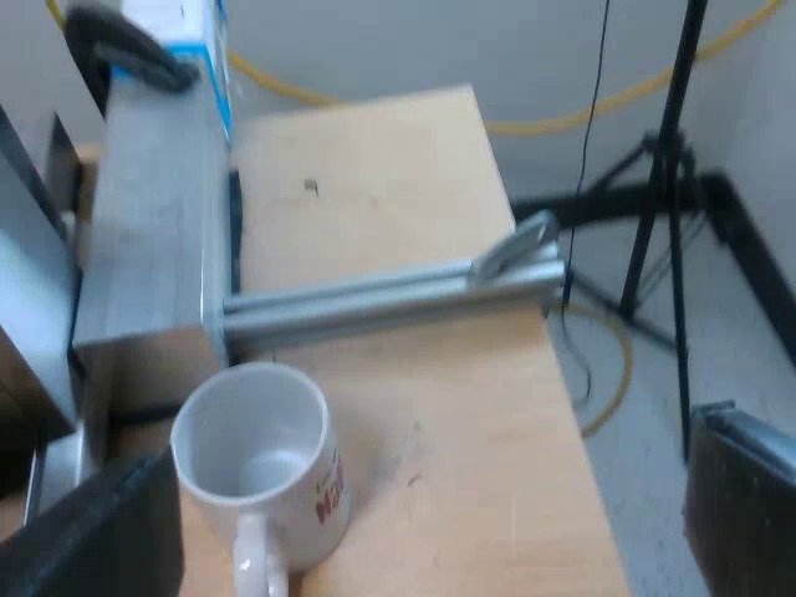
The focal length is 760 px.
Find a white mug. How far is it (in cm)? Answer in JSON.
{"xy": [255, 454], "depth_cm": 44.7}
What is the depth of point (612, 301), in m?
1.42
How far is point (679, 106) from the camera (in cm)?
107.4
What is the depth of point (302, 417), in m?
0.42
